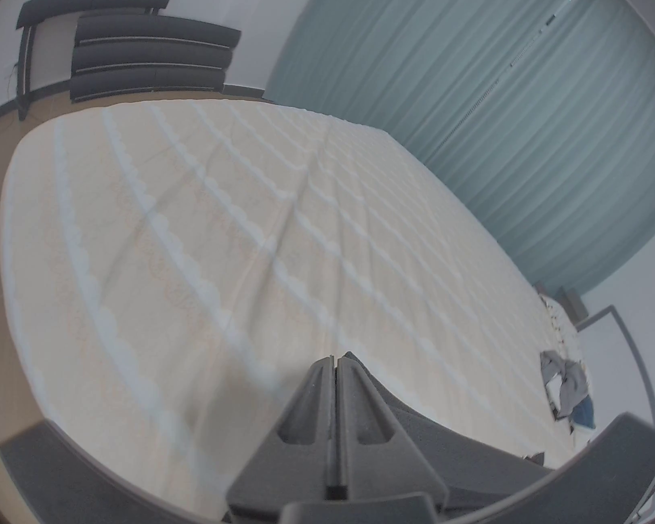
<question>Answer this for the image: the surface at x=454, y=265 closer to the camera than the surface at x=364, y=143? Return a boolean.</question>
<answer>True</answer>
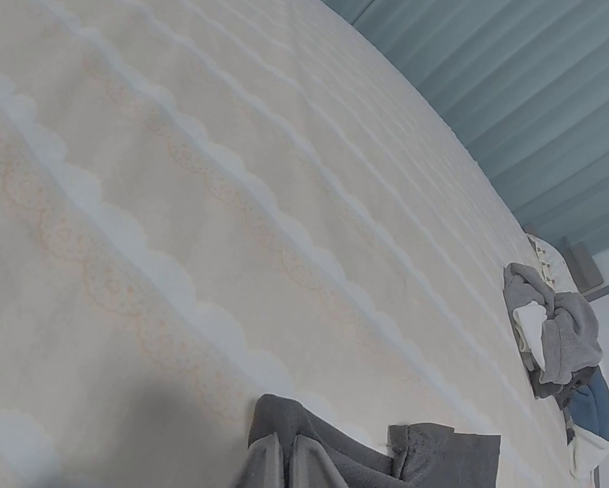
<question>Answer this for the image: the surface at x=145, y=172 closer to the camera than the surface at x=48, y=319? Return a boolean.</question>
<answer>False</answer>
